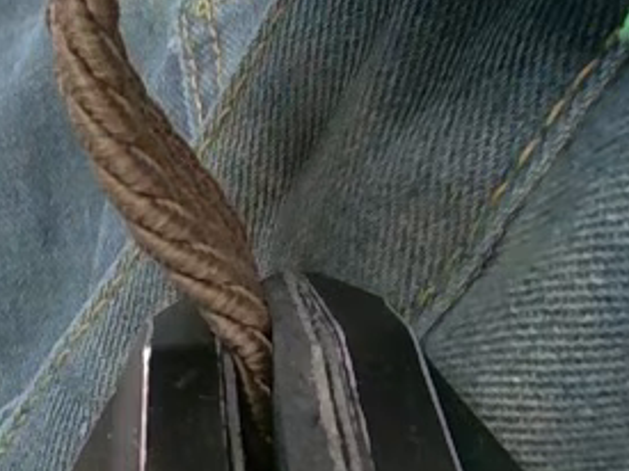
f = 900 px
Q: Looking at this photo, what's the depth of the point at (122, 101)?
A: 7.9 centimetres
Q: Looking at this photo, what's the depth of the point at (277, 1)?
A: 11.6 centimetres
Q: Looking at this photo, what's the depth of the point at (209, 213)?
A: 8.4 centimetres
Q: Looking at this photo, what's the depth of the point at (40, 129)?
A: 18.0 centimetres
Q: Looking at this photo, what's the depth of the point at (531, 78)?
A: 9.7 centimetres
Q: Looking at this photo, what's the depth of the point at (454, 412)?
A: 7.1 centimetres
